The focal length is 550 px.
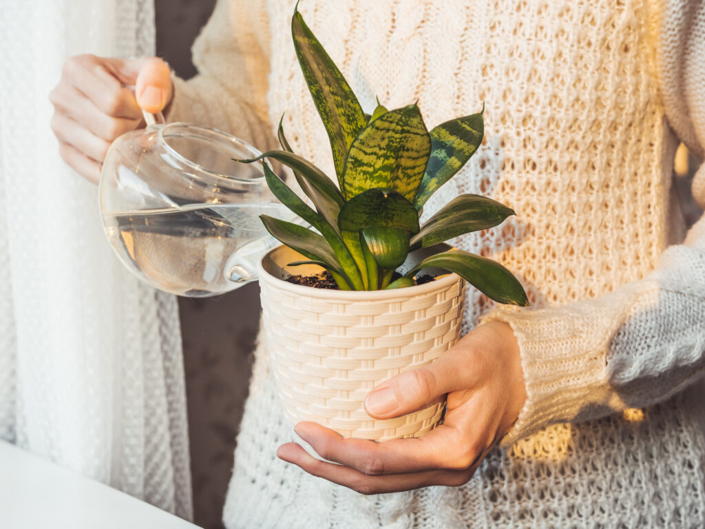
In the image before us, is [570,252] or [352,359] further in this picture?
[570,252]

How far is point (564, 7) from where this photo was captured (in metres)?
0.48

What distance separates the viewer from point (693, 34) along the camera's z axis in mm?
491

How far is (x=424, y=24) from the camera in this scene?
522 mm

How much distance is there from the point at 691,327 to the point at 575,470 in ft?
0.58

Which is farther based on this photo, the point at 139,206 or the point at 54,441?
the point at 54,441

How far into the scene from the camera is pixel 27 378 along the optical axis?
27.0 inches

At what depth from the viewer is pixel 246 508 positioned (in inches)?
26.0

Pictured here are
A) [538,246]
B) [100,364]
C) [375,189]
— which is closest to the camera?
[375,189]

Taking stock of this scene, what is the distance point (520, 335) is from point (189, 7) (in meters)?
0.79

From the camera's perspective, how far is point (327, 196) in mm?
306

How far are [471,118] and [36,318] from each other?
0.59 metres

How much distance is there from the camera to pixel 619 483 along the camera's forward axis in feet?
1.82

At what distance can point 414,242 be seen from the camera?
1.03ft

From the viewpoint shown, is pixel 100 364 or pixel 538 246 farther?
pixel 100 364

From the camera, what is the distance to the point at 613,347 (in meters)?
0.45

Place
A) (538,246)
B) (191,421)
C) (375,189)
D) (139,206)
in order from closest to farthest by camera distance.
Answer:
(375,189) → (139,206) → (538,246) → (191,421)

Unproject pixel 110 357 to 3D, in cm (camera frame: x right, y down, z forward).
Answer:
(-29, 11, 65)

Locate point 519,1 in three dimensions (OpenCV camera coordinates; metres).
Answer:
(0.15, -0.24, 0.49)

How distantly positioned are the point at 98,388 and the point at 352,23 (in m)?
0.49

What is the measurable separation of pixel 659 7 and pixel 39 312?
72 cm

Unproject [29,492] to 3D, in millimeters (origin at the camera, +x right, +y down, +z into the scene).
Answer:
(-315, 222, 532)

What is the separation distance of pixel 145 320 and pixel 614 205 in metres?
0.56
